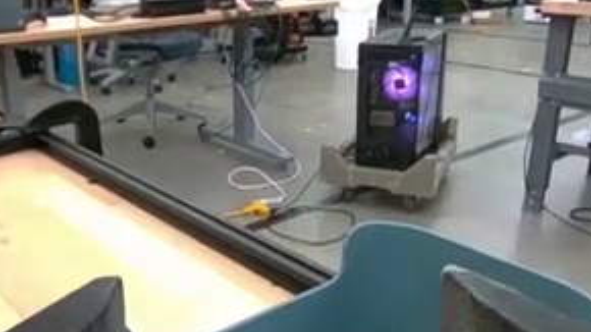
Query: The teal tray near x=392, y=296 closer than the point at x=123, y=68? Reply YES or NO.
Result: YES
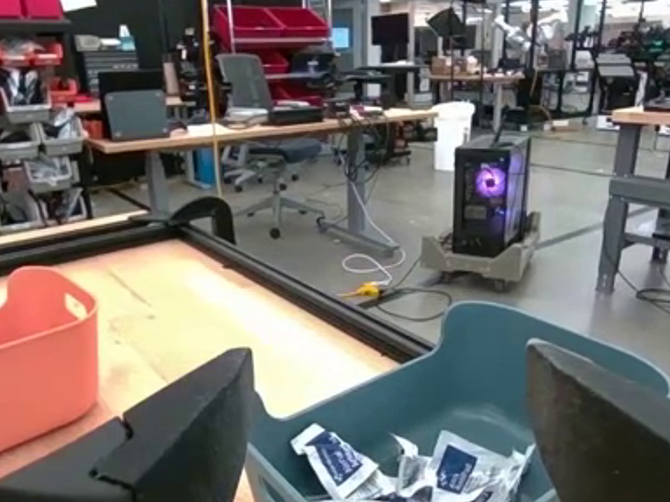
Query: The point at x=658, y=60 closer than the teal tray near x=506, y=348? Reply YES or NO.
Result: NO
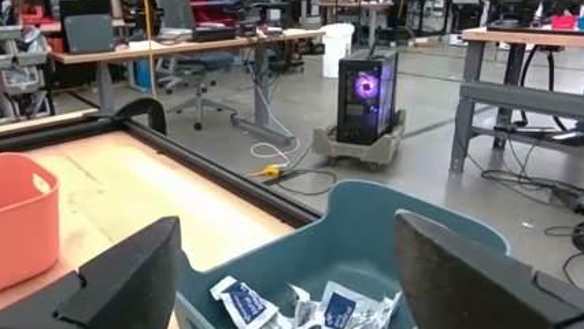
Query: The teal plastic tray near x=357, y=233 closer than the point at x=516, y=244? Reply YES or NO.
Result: YES
